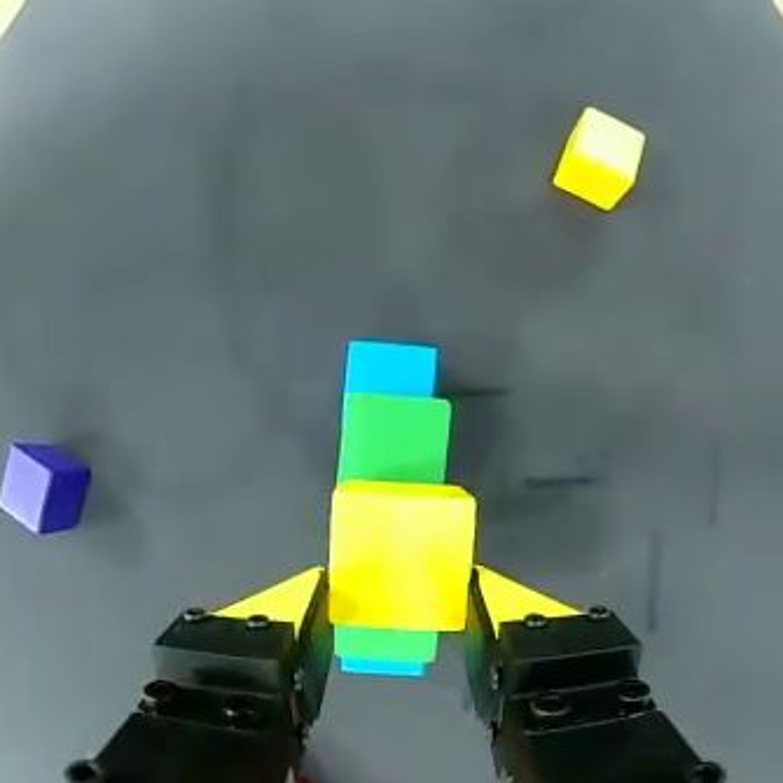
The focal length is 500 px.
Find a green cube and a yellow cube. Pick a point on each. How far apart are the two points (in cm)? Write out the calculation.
Green cube: at (396, 435), depth ~ 13.4 cm
Yellow cube: at (604, 148), depth ~ 17.9 cm
Gap in the image plane ~ 14.3 cm
Depth gap = 17.9 - 13.4 = 4.5 cm
Distance = sqrt(gap in the image plane**2 + depth gap**2) = sqrt(14.3**2 + 4.5**2) = 15.0 cm
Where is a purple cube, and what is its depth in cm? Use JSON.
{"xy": [43, 492], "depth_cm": 15.8}
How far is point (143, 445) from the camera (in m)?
0.19
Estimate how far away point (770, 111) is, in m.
0.22
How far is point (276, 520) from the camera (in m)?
0.19
